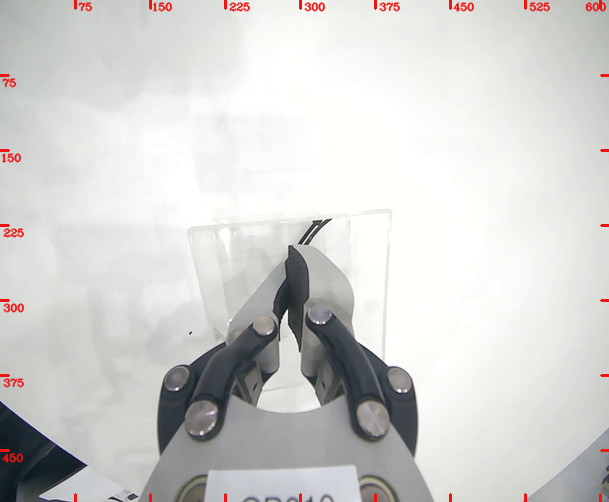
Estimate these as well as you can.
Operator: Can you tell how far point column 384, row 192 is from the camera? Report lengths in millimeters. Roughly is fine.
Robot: That's 151 millimetres.
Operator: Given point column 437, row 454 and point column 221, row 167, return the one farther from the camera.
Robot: Point column 437, row 454 is more distant.
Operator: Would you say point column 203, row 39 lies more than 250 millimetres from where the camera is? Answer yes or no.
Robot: no
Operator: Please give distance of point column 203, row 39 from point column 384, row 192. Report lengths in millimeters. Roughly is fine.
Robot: I'd say 140 millimetres.
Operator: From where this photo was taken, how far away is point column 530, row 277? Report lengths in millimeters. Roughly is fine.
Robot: I'd estimate 186 millimetres.
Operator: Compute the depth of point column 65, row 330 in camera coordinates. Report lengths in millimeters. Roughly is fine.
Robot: Roughly 146 millimetres from the viewpoint.
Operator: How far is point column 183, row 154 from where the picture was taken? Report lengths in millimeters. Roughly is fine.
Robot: It's about 129 millimetres away.
